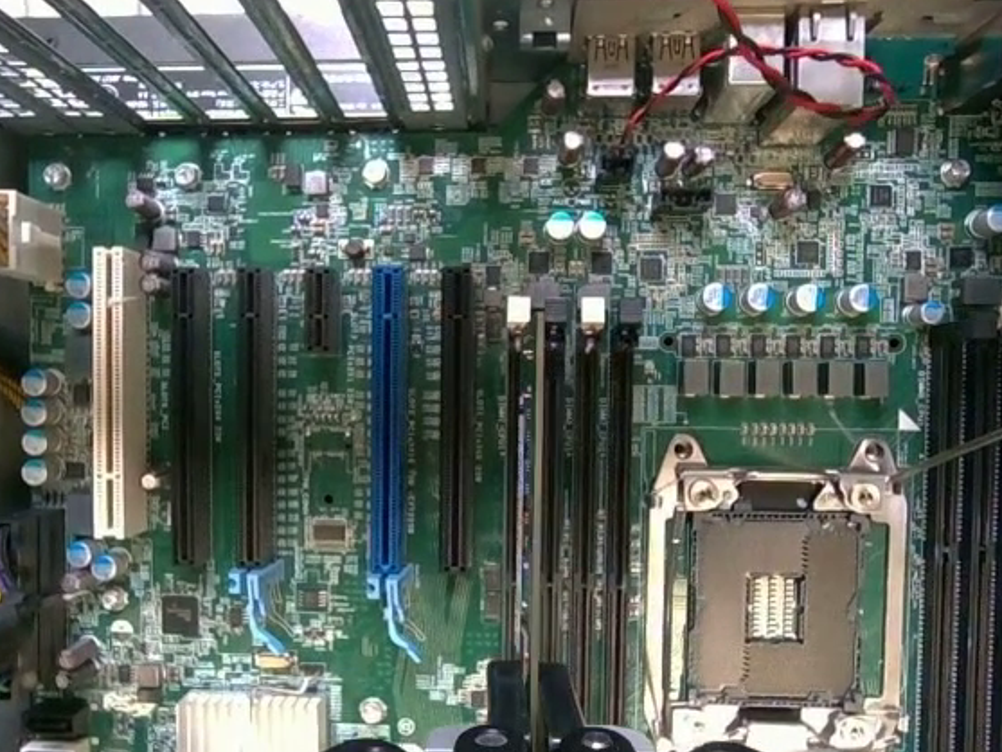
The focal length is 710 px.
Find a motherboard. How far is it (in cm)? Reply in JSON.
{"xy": [411, 409], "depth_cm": 21.8}
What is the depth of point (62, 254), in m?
0.219
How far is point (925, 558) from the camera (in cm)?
21.1
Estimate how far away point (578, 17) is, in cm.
18.5
